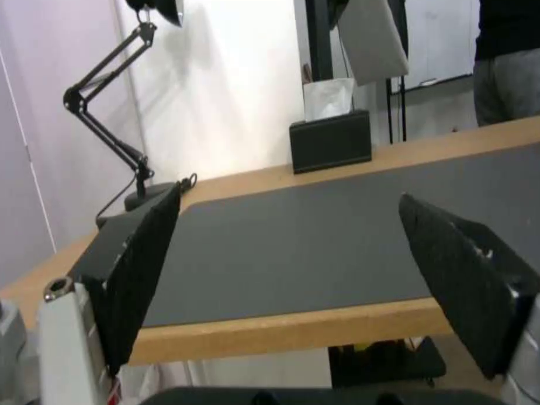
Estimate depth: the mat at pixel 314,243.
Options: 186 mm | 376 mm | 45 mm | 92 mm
376 mm
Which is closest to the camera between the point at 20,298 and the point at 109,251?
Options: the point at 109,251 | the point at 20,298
the point at 109,251
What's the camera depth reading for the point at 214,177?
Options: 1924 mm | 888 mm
888 mm
